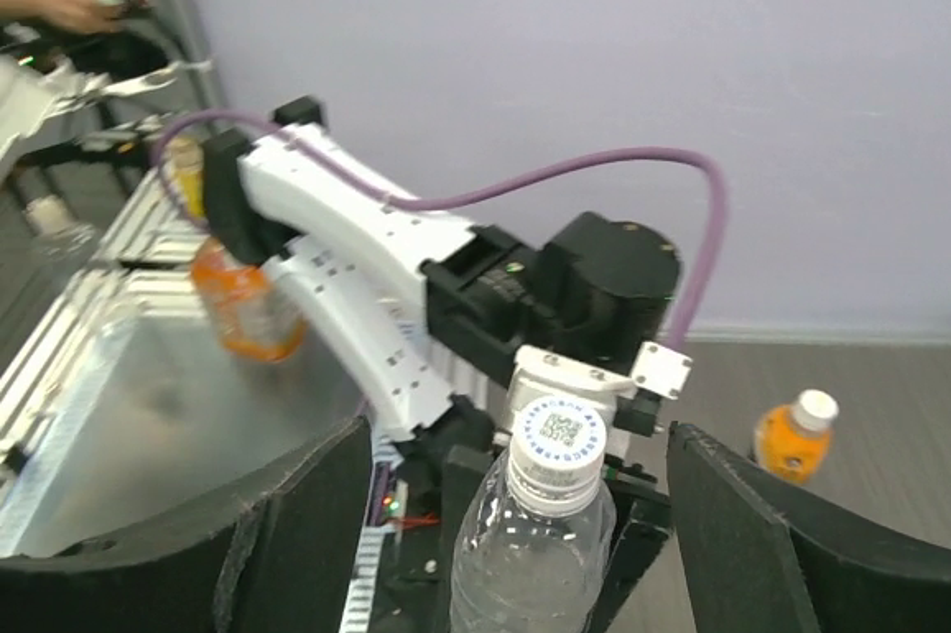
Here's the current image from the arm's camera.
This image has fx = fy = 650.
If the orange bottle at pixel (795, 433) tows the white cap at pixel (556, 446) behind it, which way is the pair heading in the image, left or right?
right
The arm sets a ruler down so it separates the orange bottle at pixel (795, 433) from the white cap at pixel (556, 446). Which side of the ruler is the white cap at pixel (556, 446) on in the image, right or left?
left
